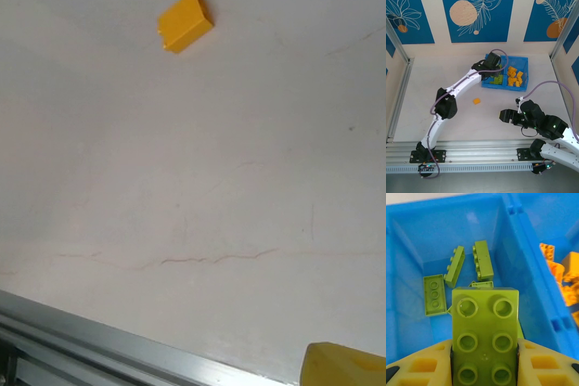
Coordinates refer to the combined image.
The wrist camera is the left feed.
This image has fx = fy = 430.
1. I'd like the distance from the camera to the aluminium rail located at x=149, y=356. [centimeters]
35 centimeters
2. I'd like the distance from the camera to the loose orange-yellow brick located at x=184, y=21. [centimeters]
34 centimeters
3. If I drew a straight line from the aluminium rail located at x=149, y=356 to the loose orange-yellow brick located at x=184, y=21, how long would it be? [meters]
0.27 meters
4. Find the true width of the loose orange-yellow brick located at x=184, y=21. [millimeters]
42 millimeters
